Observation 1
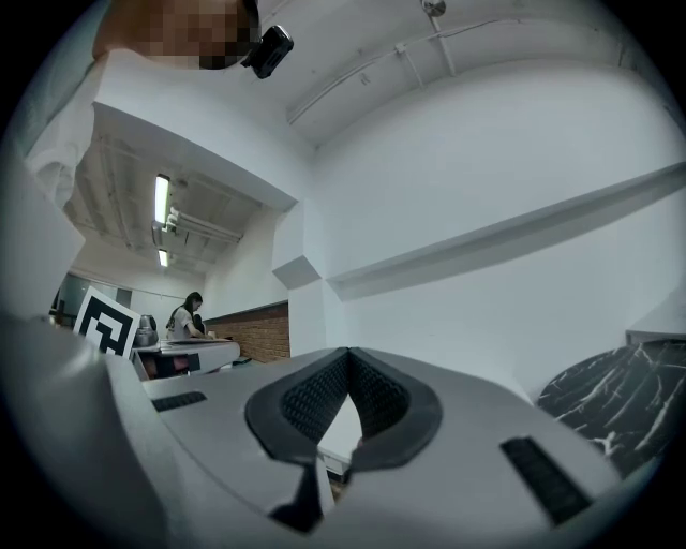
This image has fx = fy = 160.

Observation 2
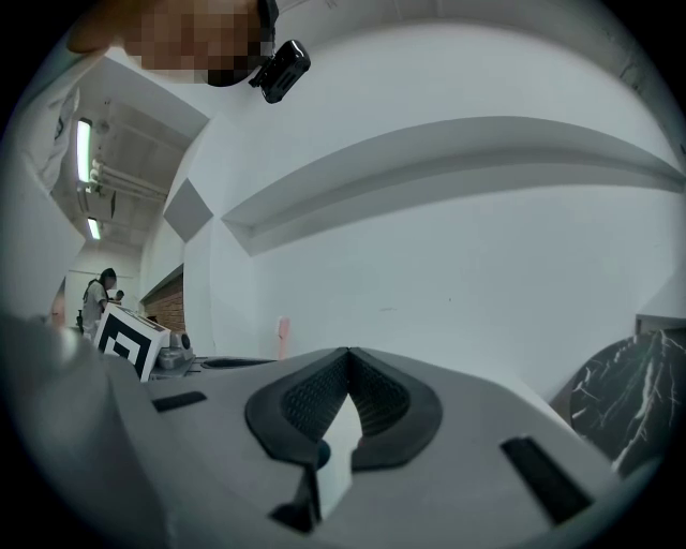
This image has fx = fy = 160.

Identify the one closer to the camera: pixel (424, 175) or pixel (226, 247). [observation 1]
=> Pixel (424, 175)
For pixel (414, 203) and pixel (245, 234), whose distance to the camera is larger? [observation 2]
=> Pixel (245, 234)
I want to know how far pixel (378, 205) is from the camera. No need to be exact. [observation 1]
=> Around 37 inches
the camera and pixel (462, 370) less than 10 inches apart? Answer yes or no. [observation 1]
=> No
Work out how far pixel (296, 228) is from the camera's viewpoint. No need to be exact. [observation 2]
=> Around 23 inches
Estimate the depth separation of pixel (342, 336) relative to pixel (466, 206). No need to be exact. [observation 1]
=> Around 17 inches
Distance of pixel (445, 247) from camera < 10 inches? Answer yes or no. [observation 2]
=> No
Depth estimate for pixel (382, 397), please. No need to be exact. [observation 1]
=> Around 3 inches
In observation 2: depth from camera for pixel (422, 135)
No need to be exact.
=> Around 13 inches
